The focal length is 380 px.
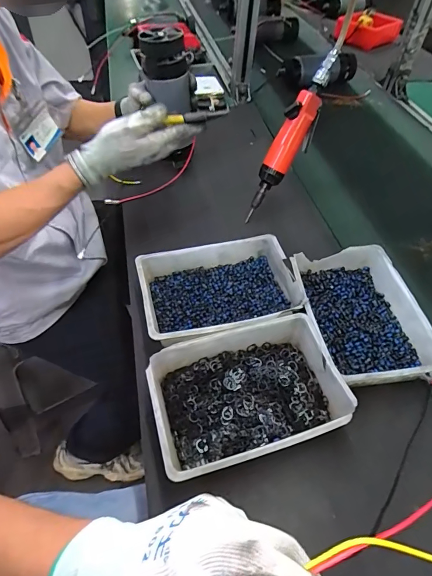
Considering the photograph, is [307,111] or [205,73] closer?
[307,111]

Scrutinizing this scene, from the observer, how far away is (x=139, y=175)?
2.465 ft

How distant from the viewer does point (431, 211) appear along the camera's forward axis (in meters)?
0.821

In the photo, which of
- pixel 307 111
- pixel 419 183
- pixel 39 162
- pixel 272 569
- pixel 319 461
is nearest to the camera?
pixel 272 569

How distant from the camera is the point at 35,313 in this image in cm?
70.8

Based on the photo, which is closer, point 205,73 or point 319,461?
point 319,461

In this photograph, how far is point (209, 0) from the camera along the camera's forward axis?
172.5 centimetres

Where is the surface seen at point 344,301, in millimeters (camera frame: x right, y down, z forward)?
(185, 20, 545)

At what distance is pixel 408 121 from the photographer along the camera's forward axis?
3.289 ft

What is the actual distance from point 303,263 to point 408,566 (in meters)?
0.363

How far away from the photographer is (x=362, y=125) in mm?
846

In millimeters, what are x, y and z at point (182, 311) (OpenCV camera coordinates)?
(-46, 31, 518)

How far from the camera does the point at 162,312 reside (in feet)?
1.660

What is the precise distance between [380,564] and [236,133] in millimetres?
809

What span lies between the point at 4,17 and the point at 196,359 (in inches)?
28.81

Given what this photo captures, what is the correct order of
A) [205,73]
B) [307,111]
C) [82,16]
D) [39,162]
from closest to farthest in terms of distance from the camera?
[307,111], [39,162], [205,73], [82,16]

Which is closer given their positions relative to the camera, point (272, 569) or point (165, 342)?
point (272, 569)

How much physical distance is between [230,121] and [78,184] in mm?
510

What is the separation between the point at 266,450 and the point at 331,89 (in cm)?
109.7

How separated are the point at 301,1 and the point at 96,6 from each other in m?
1.314

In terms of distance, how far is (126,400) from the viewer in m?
0.871

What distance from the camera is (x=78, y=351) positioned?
0.731 meters

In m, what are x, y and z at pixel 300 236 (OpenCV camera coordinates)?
(0.166, -0.100, 0.747)
